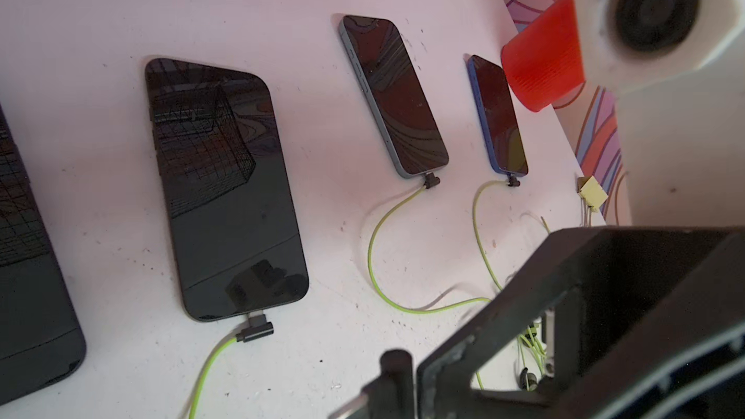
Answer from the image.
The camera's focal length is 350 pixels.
[request] Does the black smartphone at pixel <231, 209> have a width larger than 5 cm?
[reply] yes
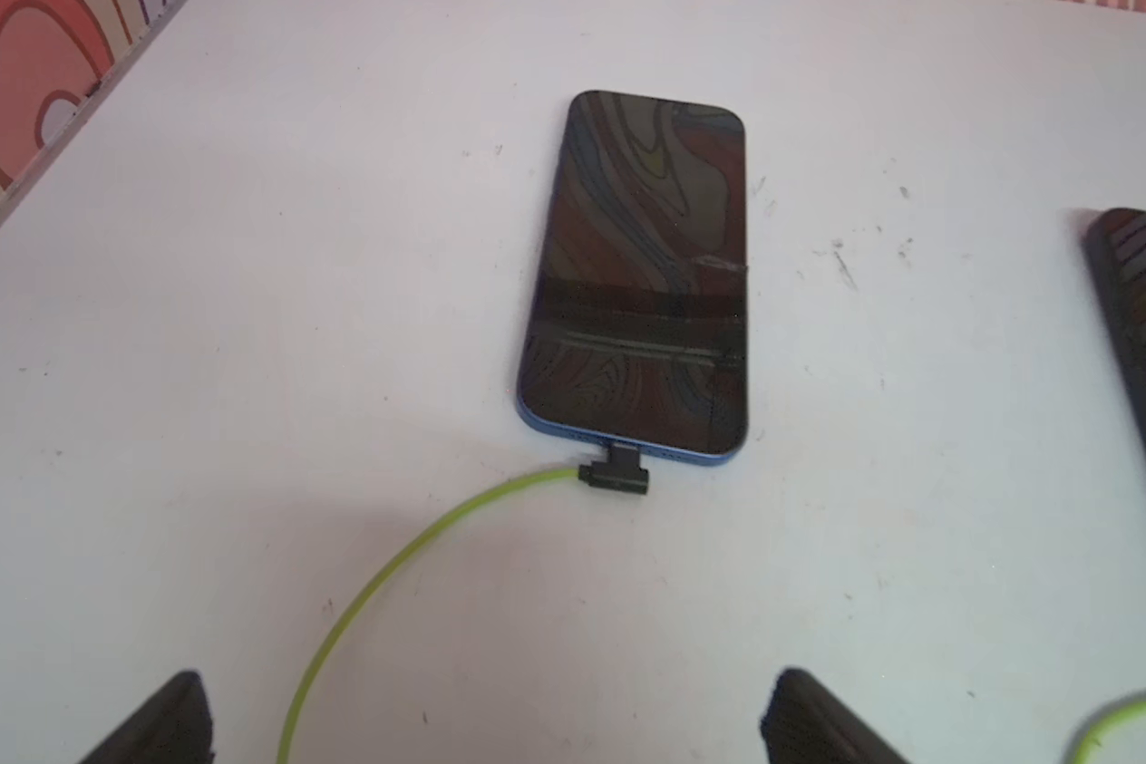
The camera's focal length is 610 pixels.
[request] Does the blue-edged phone have a width larger than 9.3 cm?
[reply] no
